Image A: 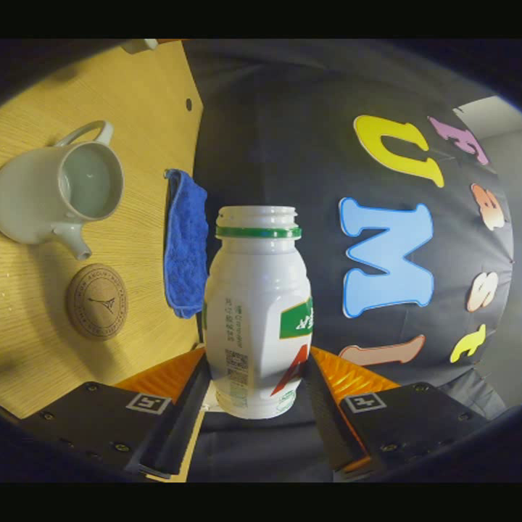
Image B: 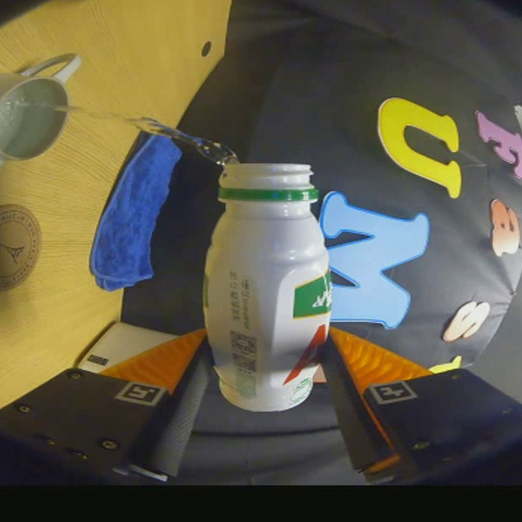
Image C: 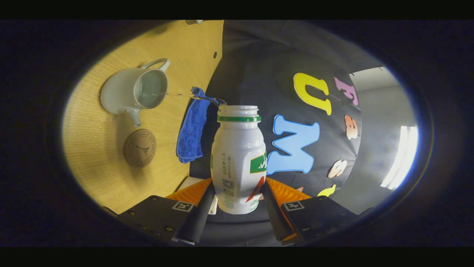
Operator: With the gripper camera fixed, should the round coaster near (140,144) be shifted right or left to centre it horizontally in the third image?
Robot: right
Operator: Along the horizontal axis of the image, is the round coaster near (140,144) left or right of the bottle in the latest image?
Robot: left
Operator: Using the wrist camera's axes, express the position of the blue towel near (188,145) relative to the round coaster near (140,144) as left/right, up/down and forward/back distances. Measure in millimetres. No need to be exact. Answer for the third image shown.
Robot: right: 11 / down: 18 / forward: 189
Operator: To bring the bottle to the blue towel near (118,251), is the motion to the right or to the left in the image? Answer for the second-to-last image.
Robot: left
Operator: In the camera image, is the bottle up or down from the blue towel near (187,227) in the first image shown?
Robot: down
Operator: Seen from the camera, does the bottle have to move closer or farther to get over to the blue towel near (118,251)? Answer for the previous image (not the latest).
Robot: farther
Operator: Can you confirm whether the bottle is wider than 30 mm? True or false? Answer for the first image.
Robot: True
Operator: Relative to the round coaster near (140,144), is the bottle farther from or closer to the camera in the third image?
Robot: closer
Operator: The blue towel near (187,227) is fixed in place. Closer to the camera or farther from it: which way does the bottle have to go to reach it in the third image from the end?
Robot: farther
